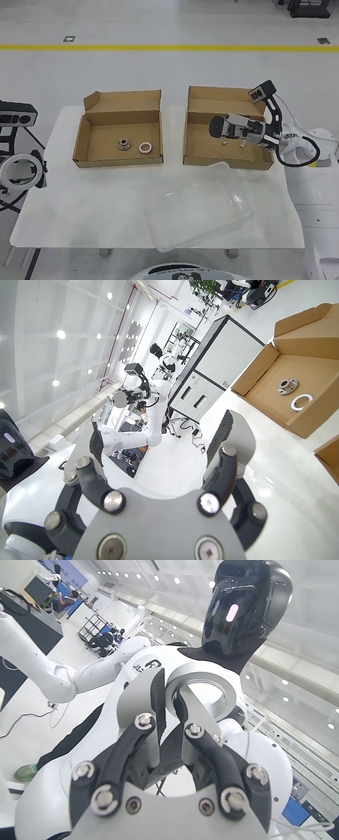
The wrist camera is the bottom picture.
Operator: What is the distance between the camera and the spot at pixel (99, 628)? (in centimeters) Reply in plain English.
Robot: From the viewpoint of this photo, the spot at pixel (99, 628) is 564.5 cm away.
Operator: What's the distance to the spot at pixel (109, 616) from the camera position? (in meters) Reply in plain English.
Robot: Looking through the camera, the spot at pixel (109, 616) is about 6.042 m away.
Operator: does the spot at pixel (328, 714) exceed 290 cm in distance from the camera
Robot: yep
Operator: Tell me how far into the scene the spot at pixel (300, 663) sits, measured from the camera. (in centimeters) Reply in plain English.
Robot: The spot at pixel (300, 663) sits 446.5 cm from the camera.
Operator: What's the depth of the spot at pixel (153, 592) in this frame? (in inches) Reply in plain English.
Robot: From the viewpoint of this photo, the spot at pixel (153, 592) is 264.2 in away.
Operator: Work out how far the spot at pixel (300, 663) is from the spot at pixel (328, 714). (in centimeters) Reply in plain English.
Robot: The estimated distance from the spot at pixel (328, 714) to the spot at pixel (300, 663) is 162.1 cm.
